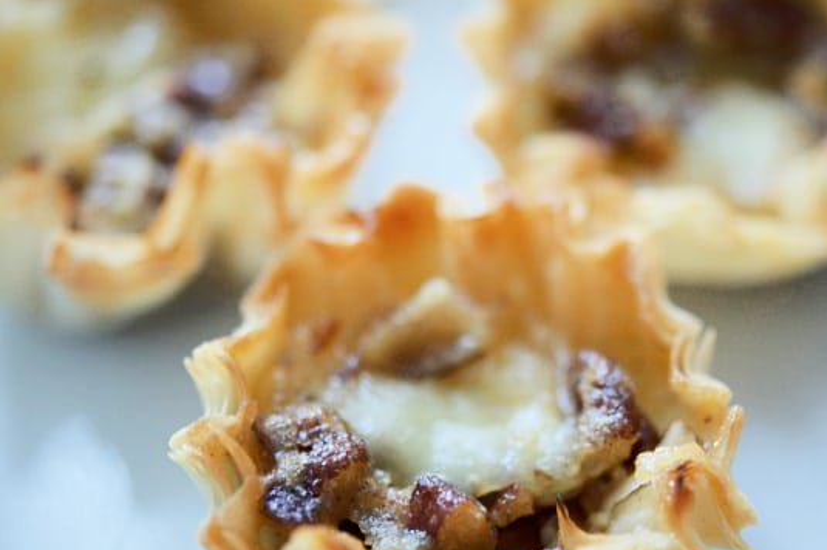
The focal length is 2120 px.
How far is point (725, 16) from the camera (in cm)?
22.1
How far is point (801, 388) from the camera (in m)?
0.200
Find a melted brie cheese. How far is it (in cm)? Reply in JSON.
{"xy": [467, 422], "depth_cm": 18.0}
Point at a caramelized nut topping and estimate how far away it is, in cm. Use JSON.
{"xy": [441, 509], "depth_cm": 17.0}
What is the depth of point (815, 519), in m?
0.190
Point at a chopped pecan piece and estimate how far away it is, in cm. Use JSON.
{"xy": [606, 413], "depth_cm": 17.8}
